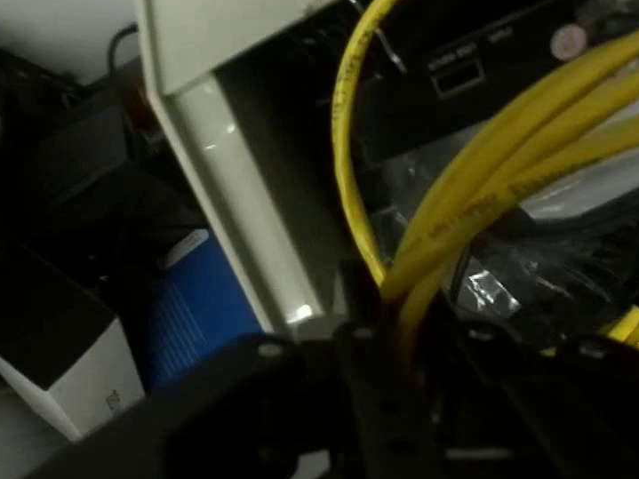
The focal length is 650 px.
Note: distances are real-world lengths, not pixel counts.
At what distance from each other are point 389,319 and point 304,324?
0.198 ft

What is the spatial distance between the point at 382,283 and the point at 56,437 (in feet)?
1.289

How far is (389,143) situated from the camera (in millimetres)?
231

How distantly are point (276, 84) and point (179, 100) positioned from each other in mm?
52

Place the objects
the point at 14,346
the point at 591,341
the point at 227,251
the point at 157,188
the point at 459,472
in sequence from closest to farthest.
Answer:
the point at 459,472 → the point at 591,341 → the point at 227,251 → the point at 14,346 → the point at 157,188

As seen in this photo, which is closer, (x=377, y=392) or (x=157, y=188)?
(x=377, y=392)

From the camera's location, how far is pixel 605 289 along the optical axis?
289 mm

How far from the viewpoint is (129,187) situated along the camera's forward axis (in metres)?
0.314

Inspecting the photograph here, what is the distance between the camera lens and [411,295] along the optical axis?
0.140 m

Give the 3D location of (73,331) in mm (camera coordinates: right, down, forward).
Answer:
(-110, 41, 281)

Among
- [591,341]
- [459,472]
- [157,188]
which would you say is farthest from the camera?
[157,188]

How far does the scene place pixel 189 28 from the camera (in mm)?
196

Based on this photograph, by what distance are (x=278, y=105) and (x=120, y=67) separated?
0.109m

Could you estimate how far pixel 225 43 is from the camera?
0.193 m

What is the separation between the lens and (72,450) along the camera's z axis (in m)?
0.089

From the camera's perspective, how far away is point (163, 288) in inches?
15.00

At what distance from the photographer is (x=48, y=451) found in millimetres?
443

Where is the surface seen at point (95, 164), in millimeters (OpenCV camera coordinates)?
(-103, -34, 295)

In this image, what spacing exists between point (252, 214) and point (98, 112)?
0.440 ft

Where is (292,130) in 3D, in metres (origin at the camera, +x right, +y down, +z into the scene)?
(-0.011, -0.042, 0.251)

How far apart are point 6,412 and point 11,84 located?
243 millimetres

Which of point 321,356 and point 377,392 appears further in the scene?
point 321,356
